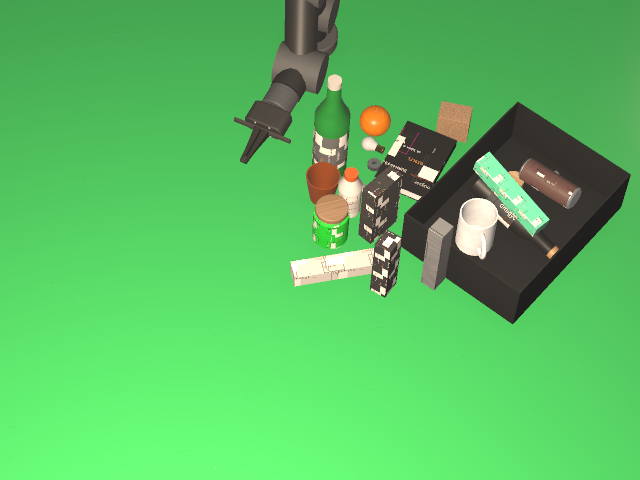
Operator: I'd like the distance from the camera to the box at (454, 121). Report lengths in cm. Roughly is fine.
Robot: 408 centimetres
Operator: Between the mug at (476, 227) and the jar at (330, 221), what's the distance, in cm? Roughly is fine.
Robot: 34 centimetres
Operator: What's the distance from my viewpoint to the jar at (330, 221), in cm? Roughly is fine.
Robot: 387 centimetres
